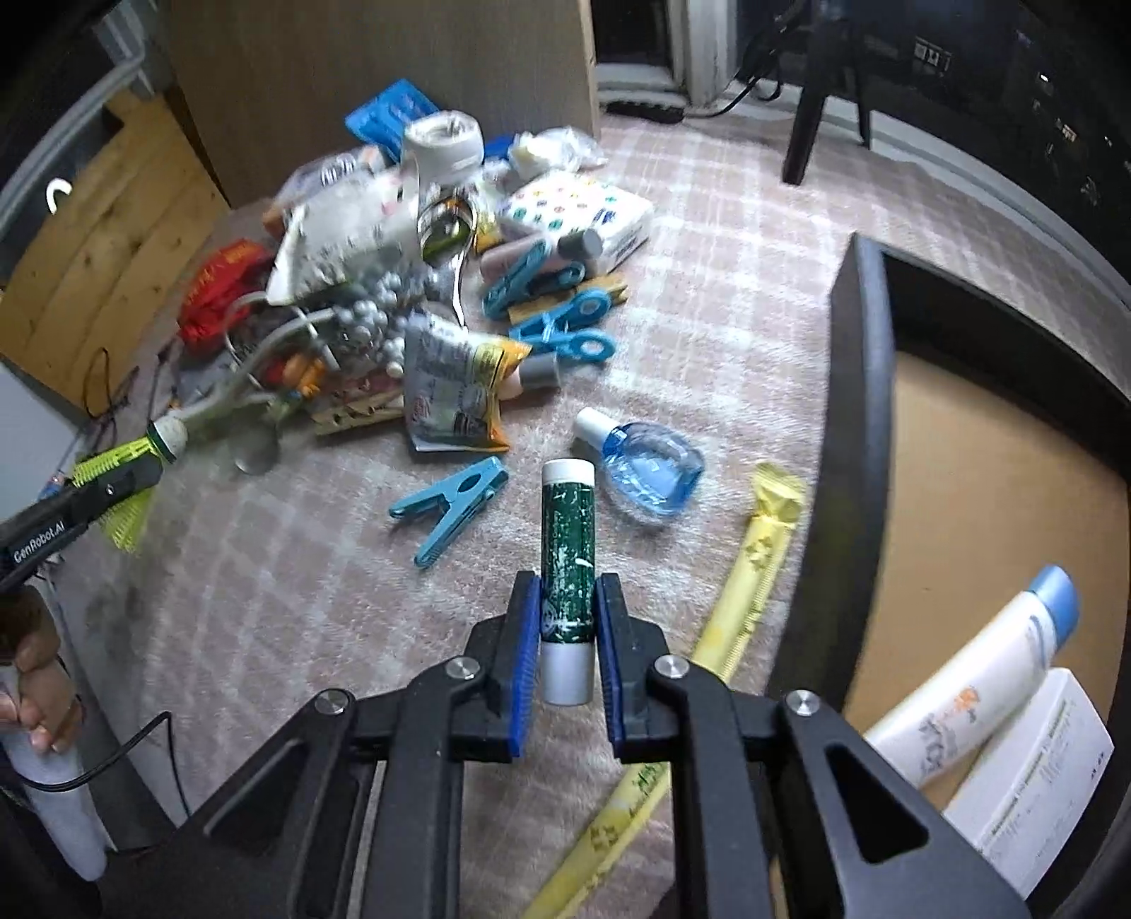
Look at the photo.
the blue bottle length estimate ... 5.4cm
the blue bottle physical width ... 3.5cm
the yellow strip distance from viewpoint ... 14.7cm
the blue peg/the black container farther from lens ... the blue peg
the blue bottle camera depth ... 16.7cm
